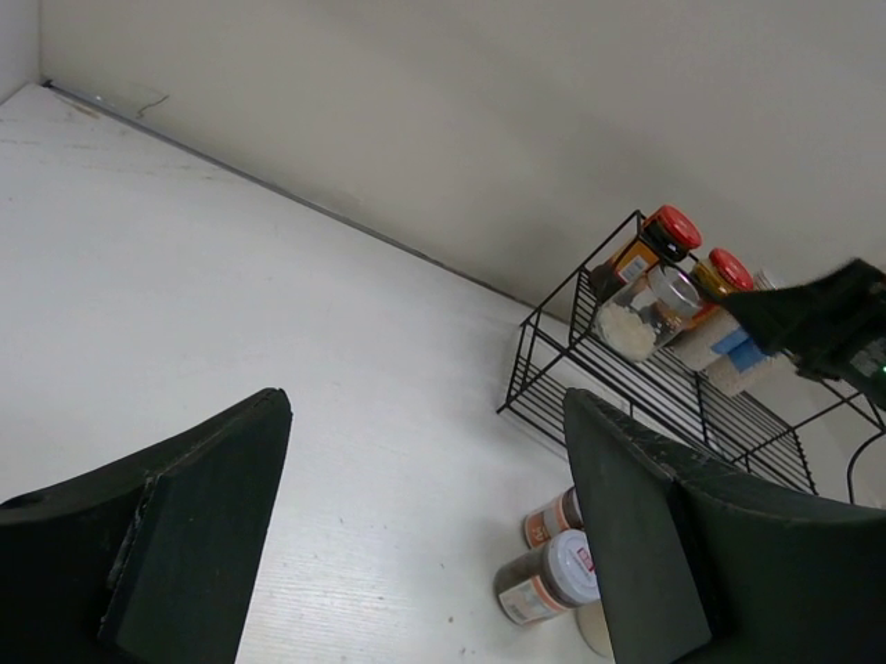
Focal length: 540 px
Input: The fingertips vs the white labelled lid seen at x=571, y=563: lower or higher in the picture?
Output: higher
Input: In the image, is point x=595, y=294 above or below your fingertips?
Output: above
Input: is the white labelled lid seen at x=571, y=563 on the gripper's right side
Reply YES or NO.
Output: YES
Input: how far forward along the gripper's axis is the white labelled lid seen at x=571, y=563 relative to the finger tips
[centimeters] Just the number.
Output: 6.2
